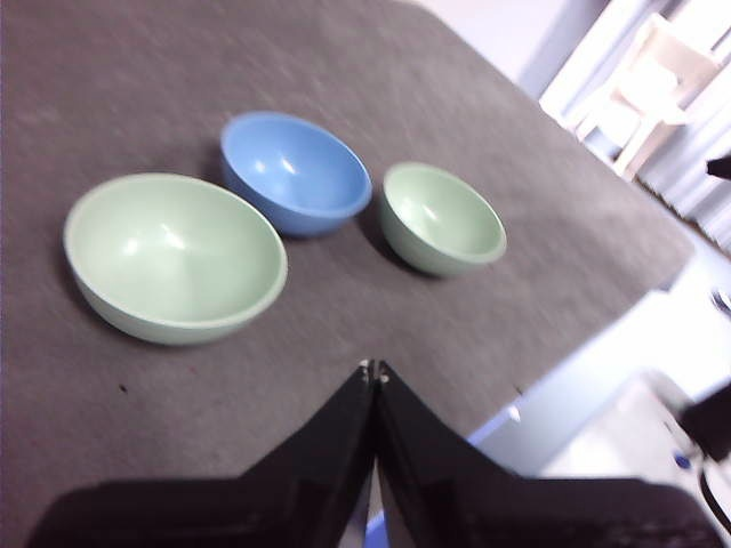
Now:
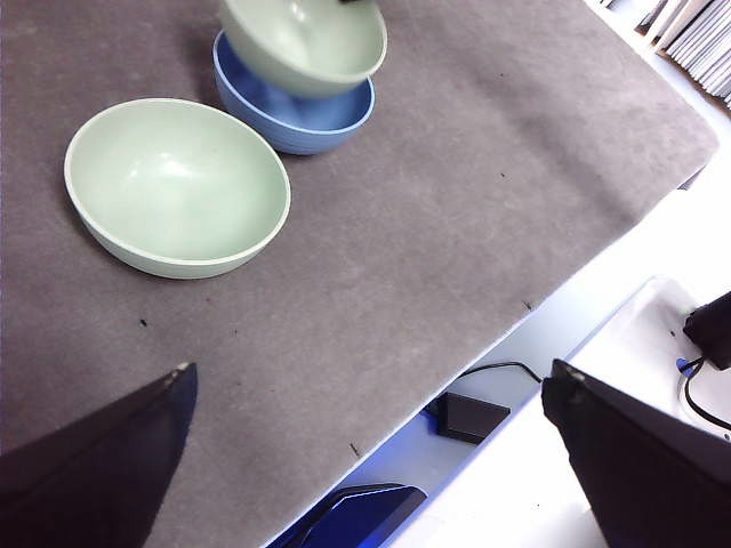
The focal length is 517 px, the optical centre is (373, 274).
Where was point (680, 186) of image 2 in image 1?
[662, 286]
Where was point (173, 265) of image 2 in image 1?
[161, 326]
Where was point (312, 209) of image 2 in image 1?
[304, 287]
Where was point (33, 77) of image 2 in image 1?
[46, 154]
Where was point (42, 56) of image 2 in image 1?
[57, 137]
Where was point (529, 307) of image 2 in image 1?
[520, 392]
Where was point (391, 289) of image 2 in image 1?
hidden
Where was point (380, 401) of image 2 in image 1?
hidden
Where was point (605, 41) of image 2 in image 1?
[582, 157]
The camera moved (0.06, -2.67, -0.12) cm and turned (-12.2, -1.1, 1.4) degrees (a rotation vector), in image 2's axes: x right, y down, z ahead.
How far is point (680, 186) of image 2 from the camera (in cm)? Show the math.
Same point in image 1: (662, 286)
Lens distortion: small
Corrected for the turn = (662, 286) rotated by (12.2, 1.1, -1.4) degrees = (680, 167)
Disparity in y = 167 - 186 = -19 px
Pixels from centre = 167 - 274 = -107 px
Depth = (focal length * move down - pixels from centre * move ahead) / disparity = (517 * (-2.67) - (-107) * (-0.12)) / (-19) = (-1380.39 - 12.84) / (-19) = -1393.23 / (-19) = 73.3 cm
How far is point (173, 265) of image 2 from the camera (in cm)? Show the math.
Same point in image 1: (161, 326)
Lens distortion: small
Corrected for the turn = (161, 326) rotated by (12.2, 1.1, -1.4) degrees = (172, 221)
Disparity in y = 221 - 265 = -44 px
Pixels from centre = 221 - 274 = -53 px
Depth = (focal length * move down - pixels from centre * move ahead) / disparity = (517 * (-2.67) - (-53) * (-0.12)) / (-44) = (-1380.39 - 6.36) / (-44) = -1386.75 / (-44) = 31.5 cm
